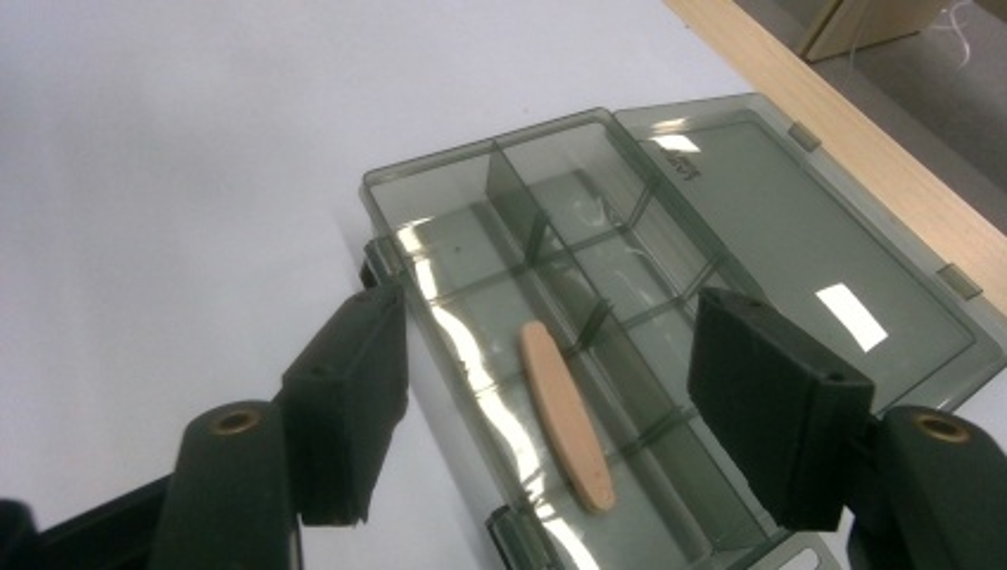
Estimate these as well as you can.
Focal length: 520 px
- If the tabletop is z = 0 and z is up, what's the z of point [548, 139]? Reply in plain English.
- It's 3.2 centimetres up.
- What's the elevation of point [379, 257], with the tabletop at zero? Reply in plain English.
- It's 3.1 centimetres up.
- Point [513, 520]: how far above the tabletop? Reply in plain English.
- It's 3.3 centimetres up.
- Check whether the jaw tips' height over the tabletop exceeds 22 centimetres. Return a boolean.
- False
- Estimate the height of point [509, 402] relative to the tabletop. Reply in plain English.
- Its height is 0.0 centimetres.
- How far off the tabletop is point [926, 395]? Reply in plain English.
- Its height is 1.7 centimetres.
